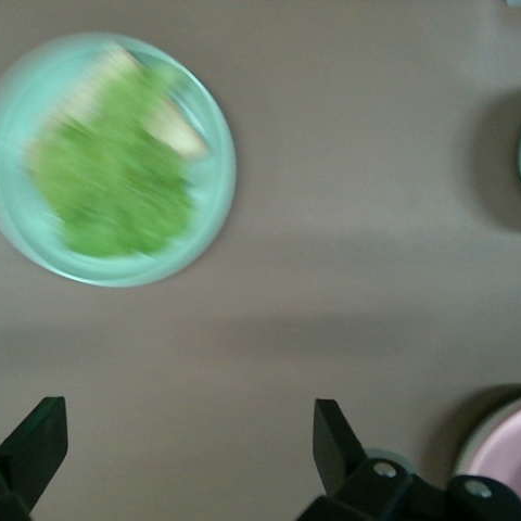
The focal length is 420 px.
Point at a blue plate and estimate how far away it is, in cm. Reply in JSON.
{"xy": [40, 80], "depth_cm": 34.1}
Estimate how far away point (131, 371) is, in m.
0.375
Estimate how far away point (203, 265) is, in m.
0.374
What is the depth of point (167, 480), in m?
0.382
